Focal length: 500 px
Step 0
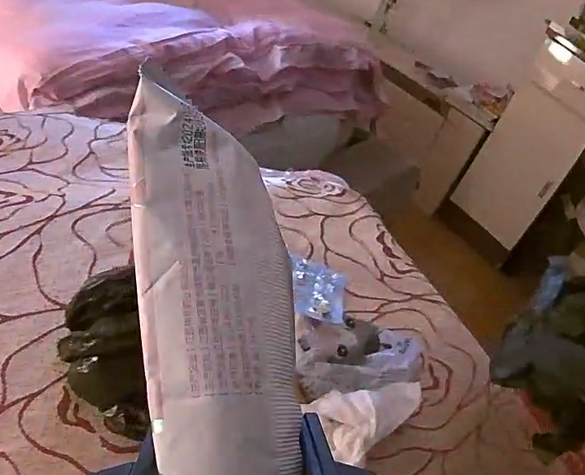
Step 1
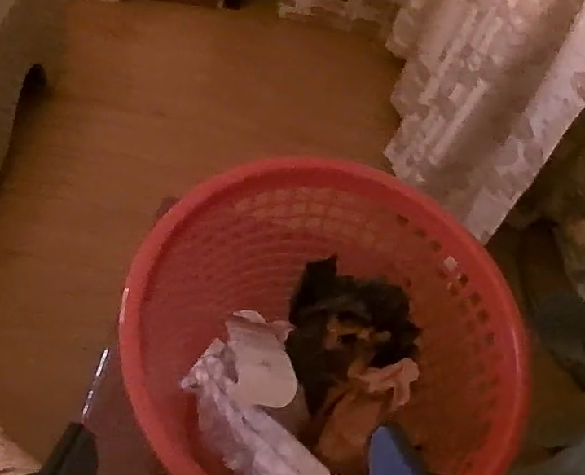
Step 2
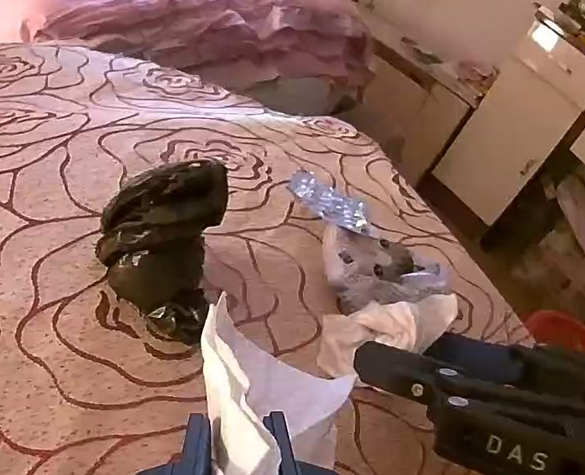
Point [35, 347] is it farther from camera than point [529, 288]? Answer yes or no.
no

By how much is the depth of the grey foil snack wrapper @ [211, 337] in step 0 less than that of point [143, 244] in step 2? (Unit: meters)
0.084 metres

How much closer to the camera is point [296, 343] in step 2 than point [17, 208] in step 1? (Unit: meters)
0.613 metres

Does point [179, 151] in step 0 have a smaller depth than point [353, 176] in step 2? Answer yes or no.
yes

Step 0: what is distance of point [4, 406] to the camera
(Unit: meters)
around 0.183 metres

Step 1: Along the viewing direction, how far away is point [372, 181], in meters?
around 0.288 metres

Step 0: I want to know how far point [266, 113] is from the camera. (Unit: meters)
around 0.852 metres

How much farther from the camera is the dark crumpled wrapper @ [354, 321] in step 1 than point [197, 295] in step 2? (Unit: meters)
0.082 metres

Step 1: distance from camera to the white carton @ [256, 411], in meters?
around 0.240 metres

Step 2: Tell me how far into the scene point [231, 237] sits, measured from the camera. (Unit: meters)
around 0.262 metres

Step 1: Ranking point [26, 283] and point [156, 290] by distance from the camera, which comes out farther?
point [26, 283]

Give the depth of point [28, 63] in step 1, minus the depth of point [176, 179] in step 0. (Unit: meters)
0.752 metres

